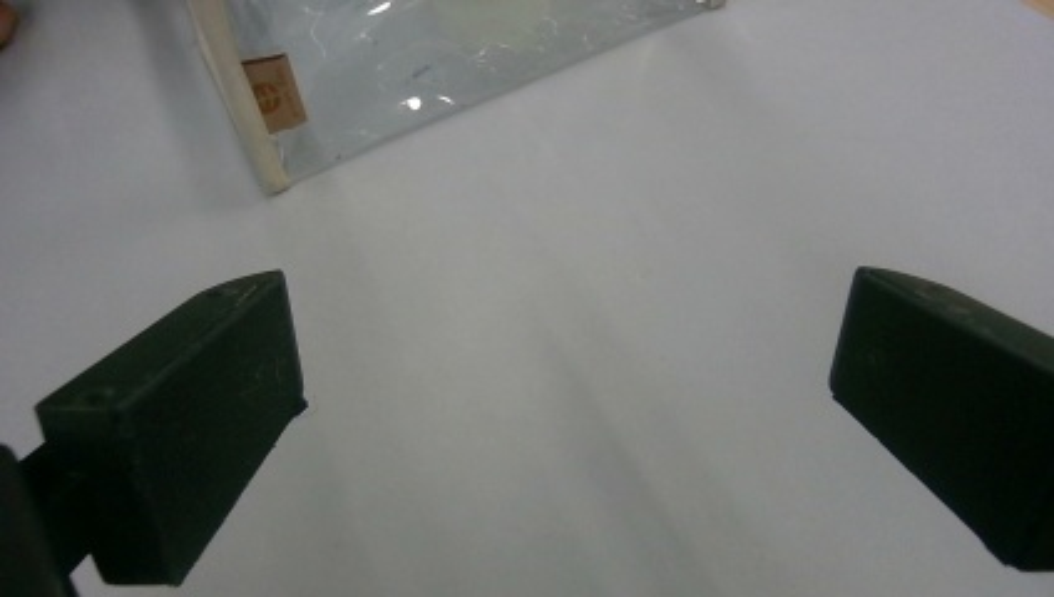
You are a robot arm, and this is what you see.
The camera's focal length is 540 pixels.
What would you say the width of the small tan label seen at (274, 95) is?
About 0.6 inches, judging by the image.
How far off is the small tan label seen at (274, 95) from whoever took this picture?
I'd estimate 8.5 inches.
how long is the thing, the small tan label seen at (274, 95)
Around 1.1 inches, longest side.
